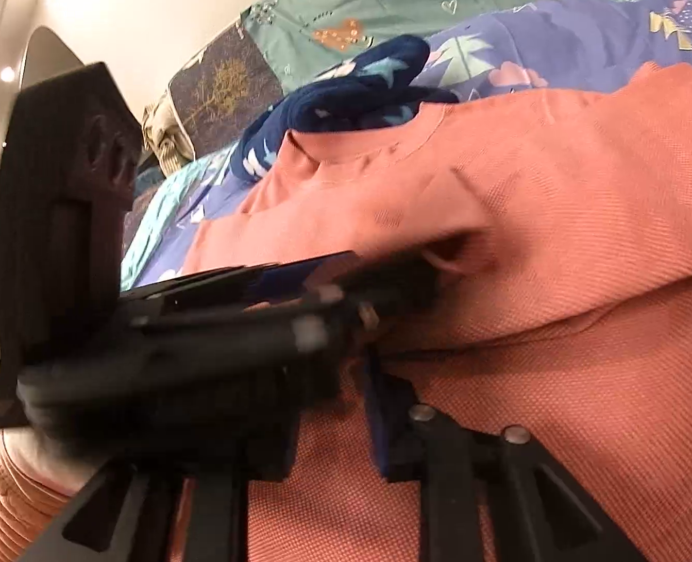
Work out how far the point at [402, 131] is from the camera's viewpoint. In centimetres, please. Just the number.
23.3
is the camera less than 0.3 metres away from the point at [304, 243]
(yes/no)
yes
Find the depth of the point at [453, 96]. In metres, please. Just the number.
0.319
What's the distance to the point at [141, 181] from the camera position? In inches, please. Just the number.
42.9
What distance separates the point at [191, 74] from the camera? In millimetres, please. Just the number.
988
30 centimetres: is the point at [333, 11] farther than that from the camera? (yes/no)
yes
